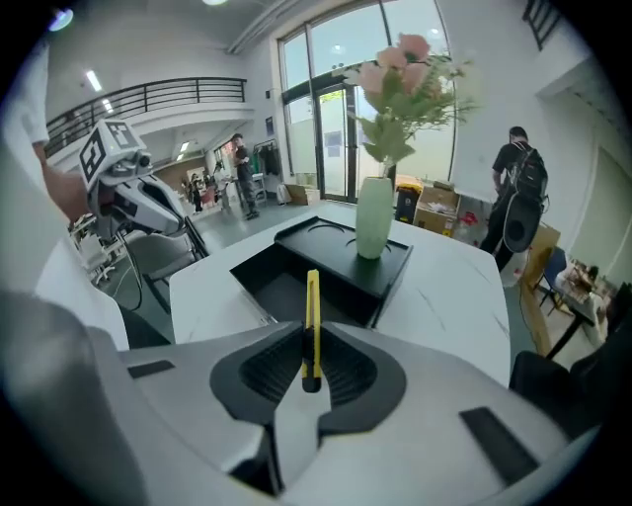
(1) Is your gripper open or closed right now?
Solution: Closed around an object
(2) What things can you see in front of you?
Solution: I can see a white table, a black tray or box, a green vase with pink flowers, a slim yellow and black object, another gripper device, several people, cardboard boxes, chairs and glass doors.
(3) For this image, is the spot located at (332, 243) less than 0.62m away from the camera?
Solution: Yes.
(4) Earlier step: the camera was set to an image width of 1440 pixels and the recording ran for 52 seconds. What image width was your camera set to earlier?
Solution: The camera was set to an image width of 1440 pixels.
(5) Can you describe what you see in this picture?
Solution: A gripper holds a slim yellow and black object in front of a white marble-look table with a black tray or box and a green vase of flowers, in a bright room with people in the background.
